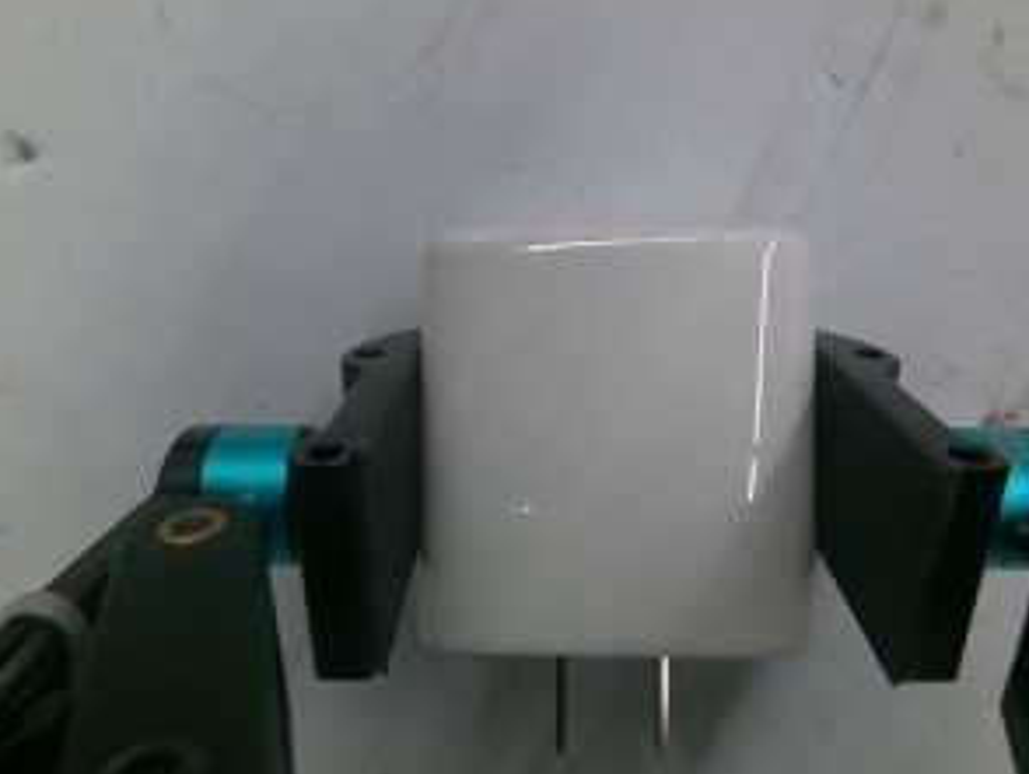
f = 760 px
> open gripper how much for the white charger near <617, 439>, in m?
0.042 meters
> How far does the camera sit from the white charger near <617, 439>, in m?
0.080 meters
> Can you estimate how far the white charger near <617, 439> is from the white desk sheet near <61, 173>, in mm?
96 millimeters
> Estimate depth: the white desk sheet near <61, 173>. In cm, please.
11.5 centimeters
